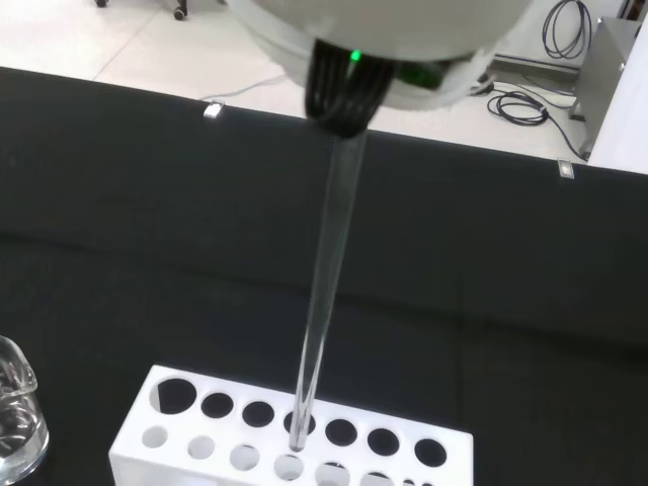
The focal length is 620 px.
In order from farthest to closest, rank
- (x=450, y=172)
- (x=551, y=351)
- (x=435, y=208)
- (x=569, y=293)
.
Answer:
1. (x=450, y=172)
2. (x=435, y=208)
3. (x=569, y=293)
4. (x=551, y=351)

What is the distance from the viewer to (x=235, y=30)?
301.9 cm

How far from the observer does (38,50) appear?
265.6 centimetres

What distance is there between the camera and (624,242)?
768 mm

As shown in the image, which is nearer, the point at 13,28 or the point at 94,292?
the point at 94,292

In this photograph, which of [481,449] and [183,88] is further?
[183,88]

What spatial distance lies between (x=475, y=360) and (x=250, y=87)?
2174 mm

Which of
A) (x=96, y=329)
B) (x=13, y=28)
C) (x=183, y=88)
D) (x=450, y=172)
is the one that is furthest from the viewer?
(x=13, y=28)

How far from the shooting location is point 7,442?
42.8 centimetres

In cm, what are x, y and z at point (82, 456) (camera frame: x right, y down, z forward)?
(-18.7, 16.3, 47.9)

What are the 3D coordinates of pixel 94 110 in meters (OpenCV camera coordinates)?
(-0.319, -0.183, 0.857)

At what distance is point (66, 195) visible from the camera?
2.336 ft

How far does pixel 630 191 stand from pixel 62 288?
72.8 centimetres

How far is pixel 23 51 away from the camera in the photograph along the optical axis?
2633 millimetres

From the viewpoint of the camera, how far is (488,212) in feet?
2.570

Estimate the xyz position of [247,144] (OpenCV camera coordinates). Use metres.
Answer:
(-0.108, -0.135, 0.839)

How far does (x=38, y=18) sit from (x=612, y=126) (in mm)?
2506

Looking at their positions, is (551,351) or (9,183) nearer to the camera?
(551,351)

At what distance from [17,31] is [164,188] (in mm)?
2500

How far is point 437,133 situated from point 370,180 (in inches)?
71.89

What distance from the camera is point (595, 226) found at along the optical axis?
0.785 meters

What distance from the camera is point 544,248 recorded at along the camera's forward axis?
73.9 centimetres

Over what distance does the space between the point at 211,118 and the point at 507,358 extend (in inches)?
20.63
